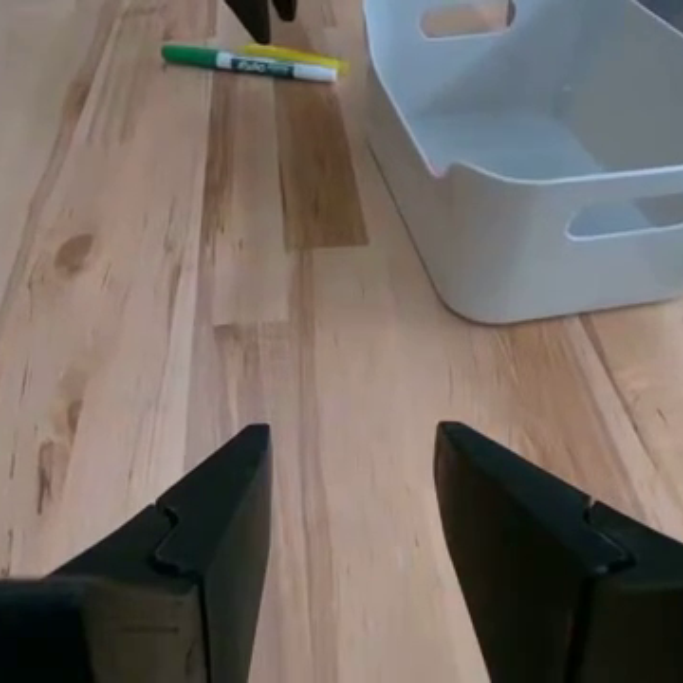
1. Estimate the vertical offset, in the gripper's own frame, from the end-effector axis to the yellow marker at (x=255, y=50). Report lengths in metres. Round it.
Up 0.10 m
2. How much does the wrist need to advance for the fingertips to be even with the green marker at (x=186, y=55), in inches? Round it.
16 in
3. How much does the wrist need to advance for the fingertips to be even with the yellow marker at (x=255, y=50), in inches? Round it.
16 in
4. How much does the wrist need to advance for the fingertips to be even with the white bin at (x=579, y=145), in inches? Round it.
11 in
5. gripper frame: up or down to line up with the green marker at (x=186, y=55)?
Up
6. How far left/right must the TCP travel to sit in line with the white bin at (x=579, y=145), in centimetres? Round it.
Right 15 cm
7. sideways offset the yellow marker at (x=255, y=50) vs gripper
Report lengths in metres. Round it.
Left 0.05 m
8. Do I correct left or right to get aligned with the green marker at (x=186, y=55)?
Left
